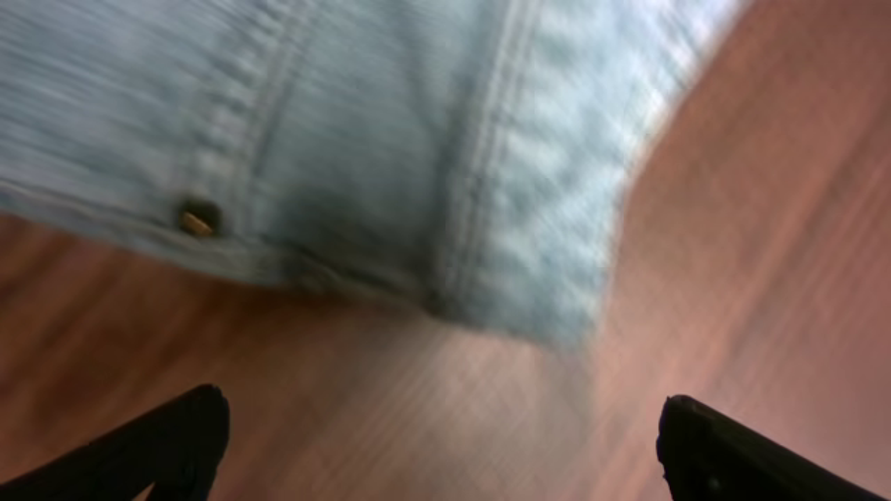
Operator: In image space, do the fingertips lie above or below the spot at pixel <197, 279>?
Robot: below
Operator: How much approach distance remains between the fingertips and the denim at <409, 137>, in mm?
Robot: 47 mm
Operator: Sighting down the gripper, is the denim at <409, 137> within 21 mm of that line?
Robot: no
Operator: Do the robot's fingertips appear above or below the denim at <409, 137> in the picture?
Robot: below
